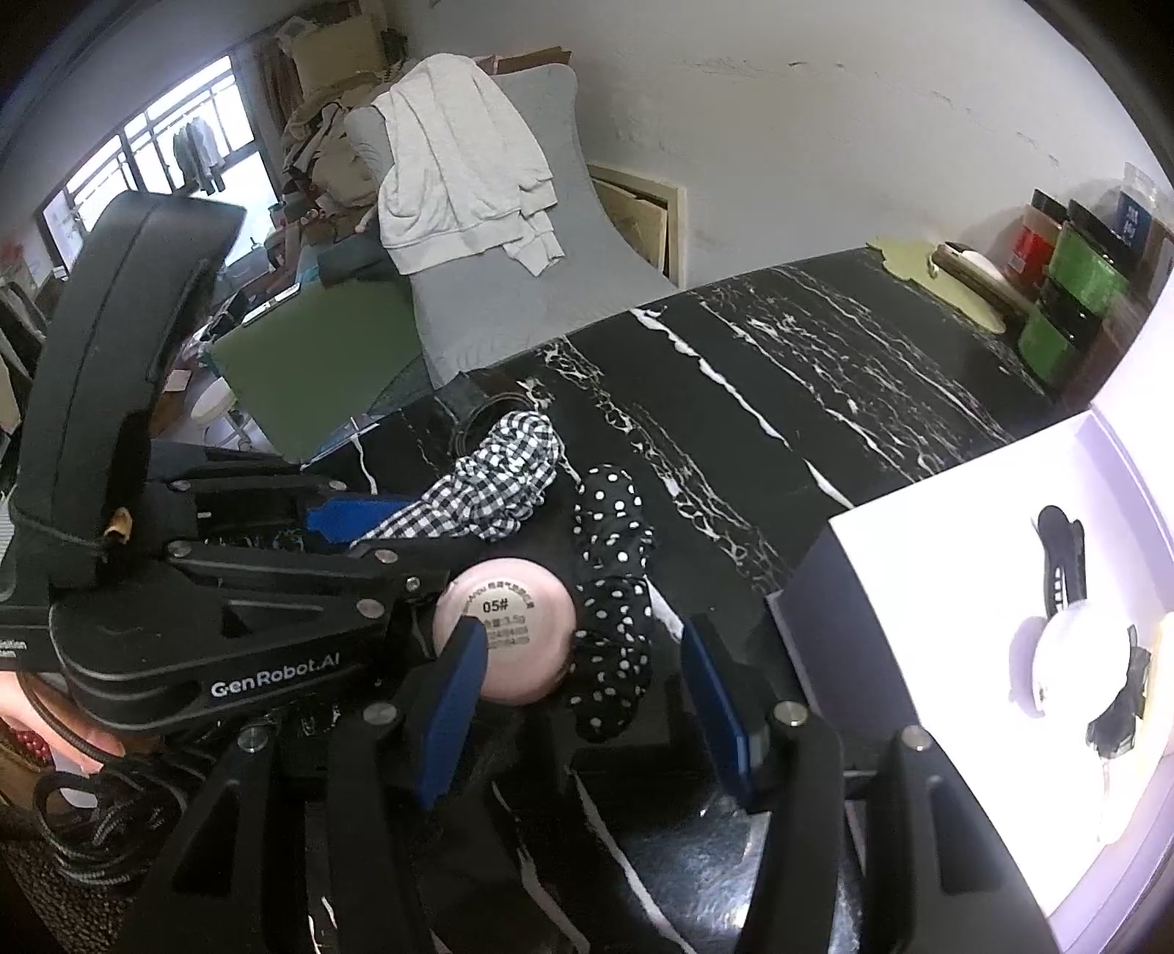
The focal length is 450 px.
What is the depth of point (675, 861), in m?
0.110
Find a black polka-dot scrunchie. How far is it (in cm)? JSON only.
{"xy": [609, 677], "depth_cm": 12.6}
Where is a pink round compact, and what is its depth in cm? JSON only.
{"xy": [523, 607], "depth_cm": 14.3}
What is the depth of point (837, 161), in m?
0.374
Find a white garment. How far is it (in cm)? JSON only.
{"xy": [467, 187], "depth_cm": 61.2}
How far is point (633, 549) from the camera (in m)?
0.150
